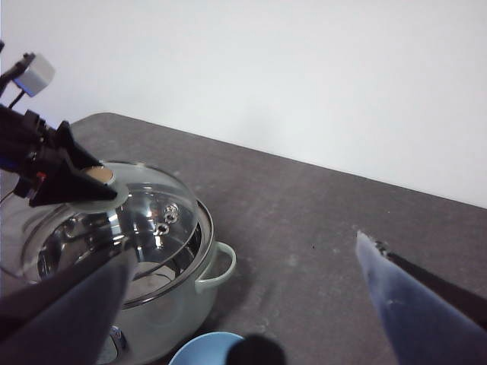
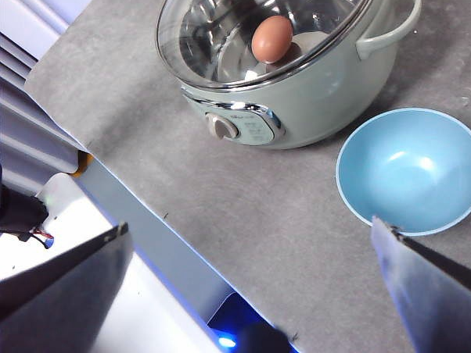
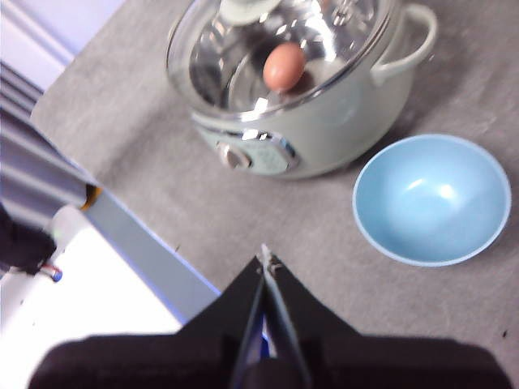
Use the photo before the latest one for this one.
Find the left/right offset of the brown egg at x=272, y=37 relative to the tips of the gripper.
1.9 centimeters to the right
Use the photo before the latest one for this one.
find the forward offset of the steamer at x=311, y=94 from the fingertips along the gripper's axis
20.6 centimeters
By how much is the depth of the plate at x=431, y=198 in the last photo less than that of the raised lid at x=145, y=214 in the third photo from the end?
17.7 centimeters
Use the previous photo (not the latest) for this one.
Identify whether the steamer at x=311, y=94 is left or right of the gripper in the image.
right
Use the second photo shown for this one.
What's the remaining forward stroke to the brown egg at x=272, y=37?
30.2 centimeters
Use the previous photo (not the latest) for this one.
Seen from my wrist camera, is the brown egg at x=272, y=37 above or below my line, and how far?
6.2 centimeters up
